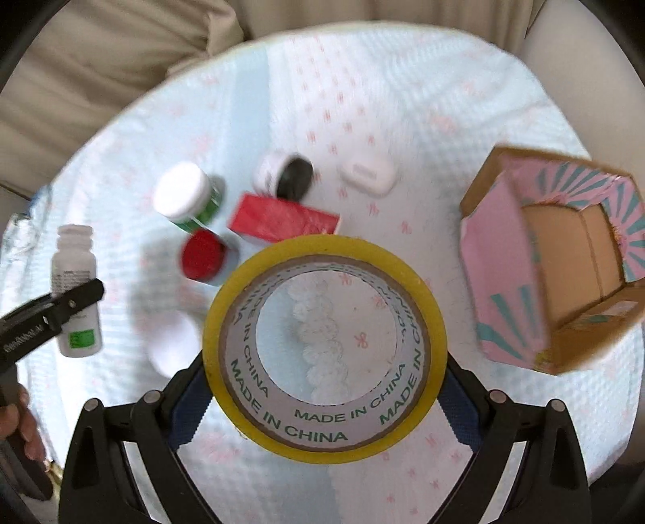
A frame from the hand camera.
Query: How much distance lies between the black-and-white jar at pixel <284, 177> and the bed at pixel <363, 121>, point to point? Reply in plain English.
Result: Around 14.1 centimetres, point to point.
Query: From the camera, how far is the black-and-white jar at pixel <284, 177>? Reply in plain English.
Result: Estimated at 23.0 centimetres.
Query: What's the distance to the white case at pixel <368, 173> from the camera position? Reply in plain English.
Result: Roughly 25.4 centimetres from the viewpoint.
